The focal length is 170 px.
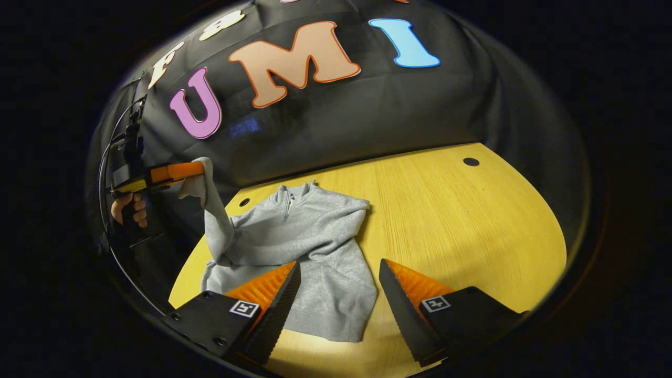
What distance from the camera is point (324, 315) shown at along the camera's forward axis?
0.20m

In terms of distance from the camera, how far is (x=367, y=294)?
0.22 m

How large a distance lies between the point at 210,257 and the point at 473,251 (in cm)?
71.7

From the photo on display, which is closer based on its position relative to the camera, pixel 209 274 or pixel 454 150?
pixel 209 274

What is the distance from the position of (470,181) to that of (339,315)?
470 mm

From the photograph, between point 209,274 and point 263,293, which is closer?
point 263,293

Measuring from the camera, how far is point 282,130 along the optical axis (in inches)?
21.36

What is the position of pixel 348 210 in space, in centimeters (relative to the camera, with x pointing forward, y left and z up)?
(36.9, -2.7, -4.3)

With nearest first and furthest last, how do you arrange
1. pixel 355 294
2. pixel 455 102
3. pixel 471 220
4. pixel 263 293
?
pixel 263 293
pixel 355 294
pixel 471 220
pixel 455 102

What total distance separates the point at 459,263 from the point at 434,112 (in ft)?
1.73

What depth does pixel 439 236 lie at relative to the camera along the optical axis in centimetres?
27.5

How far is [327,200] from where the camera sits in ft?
1.51

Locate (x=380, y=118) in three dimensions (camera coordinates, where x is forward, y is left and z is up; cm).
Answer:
(49.7, -14.7, 27.8)

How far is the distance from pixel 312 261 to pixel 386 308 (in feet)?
0.57

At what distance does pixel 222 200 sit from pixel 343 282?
31.47 inches

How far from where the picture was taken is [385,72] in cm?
38.5

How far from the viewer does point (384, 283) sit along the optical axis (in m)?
0.13

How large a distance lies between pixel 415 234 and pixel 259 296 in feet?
0.98

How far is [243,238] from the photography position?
16.73 inches

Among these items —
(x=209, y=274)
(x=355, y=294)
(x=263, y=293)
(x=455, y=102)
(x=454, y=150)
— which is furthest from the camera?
(x=454, y=150)

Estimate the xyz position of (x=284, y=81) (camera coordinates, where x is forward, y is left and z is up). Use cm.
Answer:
(41.2, 16.7, 40.6)

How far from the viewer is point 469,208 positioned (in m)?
0.30

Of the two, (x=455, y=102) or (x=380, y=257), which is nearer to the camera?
(x=380, y=257)
